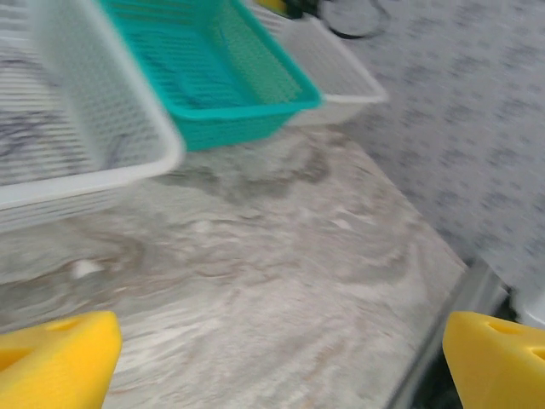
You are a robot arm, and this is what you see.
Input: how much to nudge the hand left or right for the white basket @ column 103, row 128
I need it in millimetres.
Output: left: 197 millimeters
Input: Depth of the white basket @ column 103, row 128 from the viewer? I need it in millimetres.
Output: 367 millimeters
